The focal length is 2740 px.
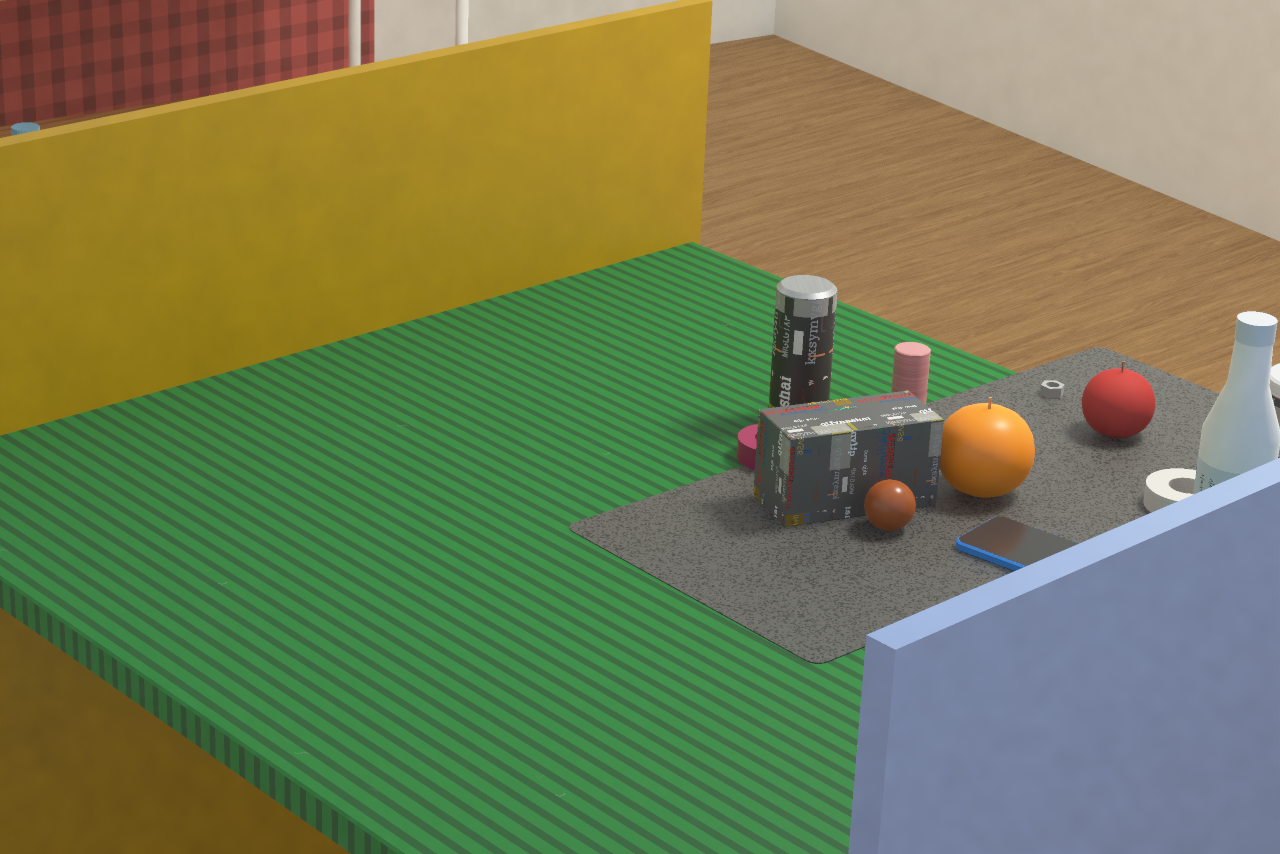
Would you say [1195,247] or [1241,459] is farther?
[1195,247]

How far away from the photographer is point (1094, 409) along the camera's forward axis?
2.412 meters

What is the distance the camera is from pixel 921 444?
226.0 cm

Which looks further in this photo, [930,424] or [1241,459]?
[930,424]

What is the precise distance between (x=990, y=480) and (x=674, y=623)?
1.122 ft

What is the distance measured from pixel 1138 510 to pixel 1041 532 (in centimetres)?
11.3

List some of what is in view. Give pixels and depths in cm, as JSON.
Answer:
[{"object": "ball", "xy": [889, 505], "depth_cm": 221.7}, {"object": "cylinder", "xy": [911, 369], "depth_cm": 243.0}]

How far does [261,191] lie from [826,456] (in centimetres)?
58.9

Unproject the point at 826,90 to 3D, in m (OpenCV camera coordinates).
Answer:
(0.403, -0.726, 5.916)

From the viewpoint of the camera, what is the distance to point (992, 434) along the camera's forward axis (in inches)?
89.24

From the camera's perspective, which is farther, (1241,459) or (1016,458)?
(1016,458)

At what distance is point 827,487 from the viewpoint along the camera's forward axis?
224.1 centimetres

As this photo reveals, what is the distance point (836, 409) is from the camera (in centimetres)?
226.8

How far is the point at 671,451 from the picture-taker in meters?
2.373

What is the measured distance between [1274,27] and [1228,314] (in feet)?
2.027

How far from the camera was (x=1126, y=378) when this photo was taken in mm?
2410

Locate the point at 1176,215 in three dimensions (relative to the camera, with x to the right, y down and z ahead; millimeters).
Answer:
(1027, -405, 5247)

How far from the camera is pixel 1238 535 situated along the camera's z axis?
1558 mm
